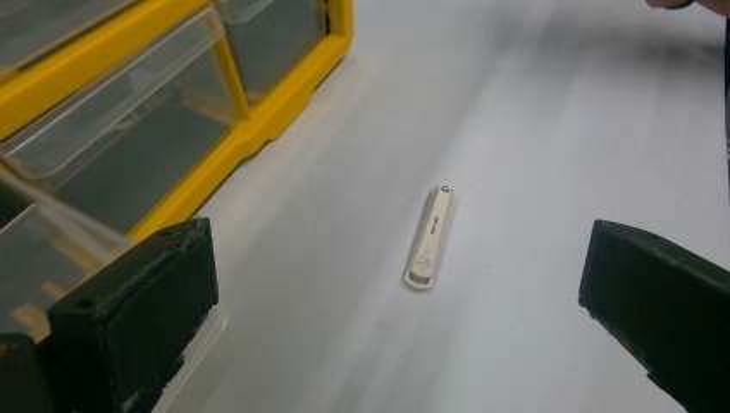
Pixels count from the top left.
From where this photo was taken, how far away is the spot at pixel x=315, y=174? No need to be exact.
266 mm
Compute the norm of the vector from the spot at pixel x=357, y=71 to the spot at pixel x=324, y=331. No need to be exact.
230 mm
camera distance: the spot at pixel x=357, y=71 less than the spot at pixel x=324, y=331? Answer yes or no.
no
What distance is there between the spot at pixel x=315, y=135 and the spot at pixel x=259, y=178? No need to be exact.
56 mm
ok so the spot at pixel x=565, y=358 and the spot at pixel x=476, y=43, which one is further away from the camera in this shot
the spot at pixel x=476, y=43
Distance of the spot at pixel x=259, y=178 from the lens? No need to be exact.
264 mm
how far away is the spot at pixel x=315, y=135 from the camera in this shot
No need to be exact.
288 mm
